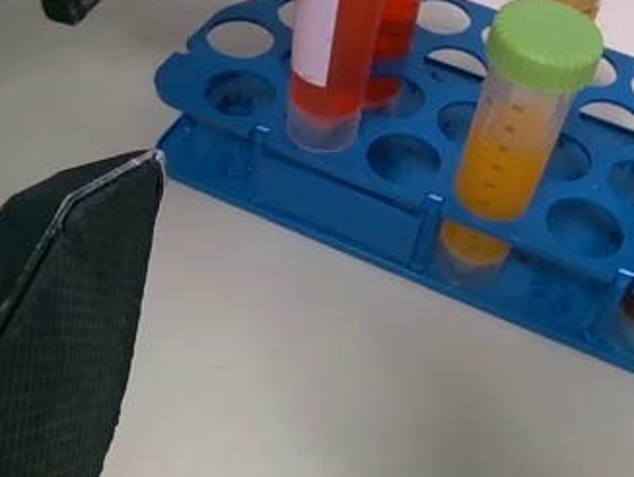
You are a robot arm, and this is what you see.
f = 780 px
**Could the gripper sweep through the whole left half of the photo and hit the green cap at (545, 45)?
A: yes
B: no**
B

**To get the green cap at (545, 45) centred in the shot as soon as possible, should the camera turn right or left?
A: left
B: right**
B

